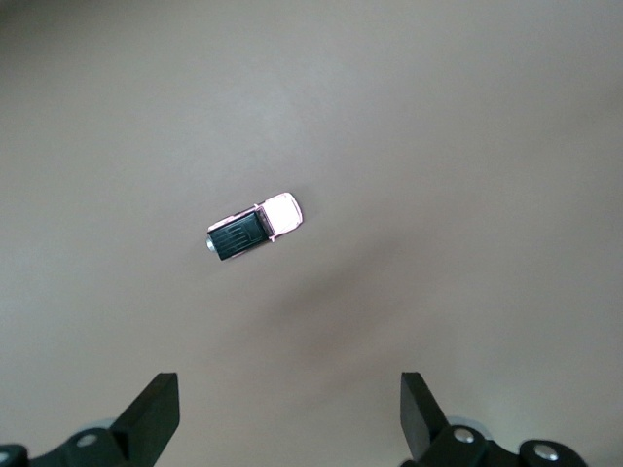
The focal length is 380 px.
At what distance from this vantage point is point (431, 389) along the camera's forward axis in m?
0.59

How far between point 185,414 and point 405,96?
0.58 m

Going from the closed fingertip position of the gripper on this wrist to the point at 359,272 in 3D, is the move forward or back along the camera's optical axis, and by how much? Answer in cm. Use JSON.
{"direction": "forward", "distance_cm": 39.2}

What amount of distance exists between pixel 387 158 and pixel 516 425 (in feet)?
1.59

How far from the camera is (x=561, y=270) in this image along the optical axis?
1.858ft

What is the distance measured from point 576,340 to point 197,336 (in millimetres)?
589

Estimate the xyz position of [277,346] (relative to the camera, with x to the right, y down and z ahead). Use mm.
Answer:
(-56, 165, 572)

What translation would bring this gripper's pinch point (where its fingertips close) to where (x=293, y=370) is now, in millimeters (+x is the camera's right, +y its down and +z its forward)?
(-22, 142, 415)

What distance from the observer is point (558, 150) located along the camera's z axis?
0.53 meters

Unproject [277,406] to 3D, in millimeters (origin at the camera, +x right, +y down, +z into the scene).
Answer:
(-57, 264, 589)

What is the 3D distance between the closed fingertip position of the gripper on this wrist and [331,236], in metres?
0.39

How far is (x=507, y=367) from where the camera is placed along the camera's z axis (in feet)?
1.94

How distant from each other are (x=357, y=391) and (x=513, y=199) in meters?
0.37

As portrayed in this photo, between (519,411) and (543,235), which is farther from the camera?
(519,411)

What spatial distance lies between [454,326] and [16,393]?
0.67m

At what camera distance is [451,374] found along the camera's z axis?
59.0 centimetres

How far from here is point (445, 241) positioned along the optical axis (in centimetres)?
55.2

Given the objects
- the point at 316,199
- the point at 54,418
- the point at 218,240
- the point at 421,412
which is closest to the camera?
the point at 421,412

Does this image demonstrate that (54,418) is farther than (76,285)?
Yes

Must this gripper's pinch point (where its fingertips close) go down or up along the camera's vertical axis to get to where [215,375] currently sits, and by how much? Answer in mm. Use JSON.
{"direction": "down", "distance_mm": 148}

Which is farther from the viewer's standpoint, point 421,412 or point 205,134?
point 205,134

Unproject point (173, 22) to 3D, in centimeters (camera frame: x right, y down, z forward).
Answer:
(-18.3, -27.9, 48.5)

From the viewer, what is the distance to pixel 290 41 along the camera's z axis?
0.49m

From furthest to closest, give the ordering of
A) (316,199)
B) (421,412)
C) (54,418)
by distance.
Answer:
(54,418) > (316,199) > (421,412)

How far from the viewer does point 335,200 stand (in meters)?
0.54

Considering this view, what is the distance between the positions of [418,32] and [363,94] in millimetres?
108

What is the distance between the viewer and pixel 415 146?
1.726 ft
